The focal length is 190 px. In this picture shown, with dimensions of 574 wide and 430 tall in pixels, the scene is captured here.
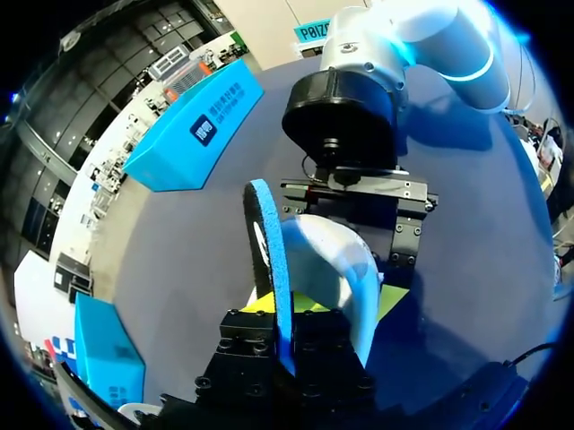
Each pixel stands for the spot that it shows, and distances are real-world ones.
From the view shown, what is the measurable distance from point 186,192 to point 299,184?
1.073 ft

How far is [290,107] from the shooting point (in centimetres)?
9.0

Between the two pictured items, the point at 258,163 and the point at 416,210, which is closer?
the point at 416,210

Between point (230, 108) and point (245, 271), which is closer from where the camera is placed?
point (245, 271)

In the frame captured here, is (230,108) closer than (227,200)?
No

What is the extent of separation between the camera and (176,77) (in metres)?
1.846

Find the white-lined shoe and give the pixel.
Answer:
(327, 260)

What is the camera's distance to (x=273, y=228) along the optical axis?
3.47 inches

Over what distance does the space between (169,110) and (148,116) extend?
8490 mm

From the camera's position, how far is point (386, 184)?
0.115 metres

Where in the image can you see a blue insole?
[267, 243]

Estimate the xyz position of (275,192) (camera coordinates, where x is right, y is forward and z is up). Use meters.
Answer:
(-0.014, 0.269, 0.039)

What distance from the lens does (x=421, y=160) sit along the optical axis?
0.629 feet

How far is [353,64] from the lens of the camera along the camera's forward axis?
113mm

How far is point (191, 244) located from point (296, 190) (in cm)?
22.9

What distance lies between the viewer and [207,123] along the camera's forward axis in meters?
0.342

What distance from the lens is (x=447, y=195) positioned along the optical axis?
159mm

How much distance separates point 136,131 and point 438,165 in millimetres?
8940

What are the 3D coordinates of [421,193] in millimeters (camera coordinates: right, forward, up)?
(90, 101, 17)
